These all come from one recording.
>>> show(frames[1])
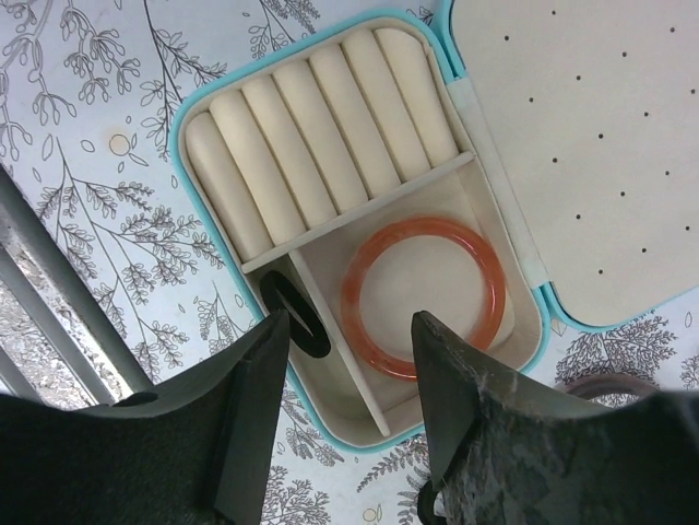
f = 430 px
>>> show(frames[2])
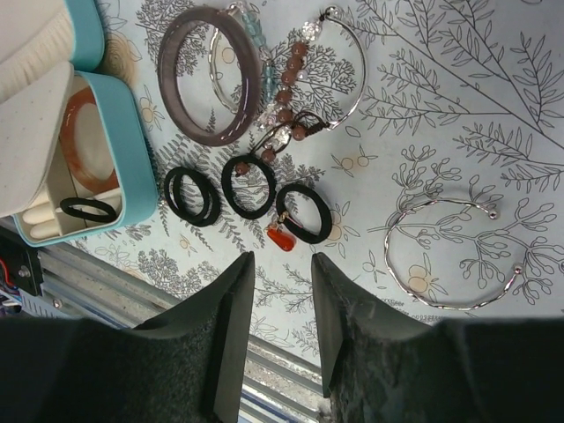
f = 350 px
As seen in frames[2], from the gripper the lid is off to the left.
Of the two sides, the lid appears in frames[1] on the right.
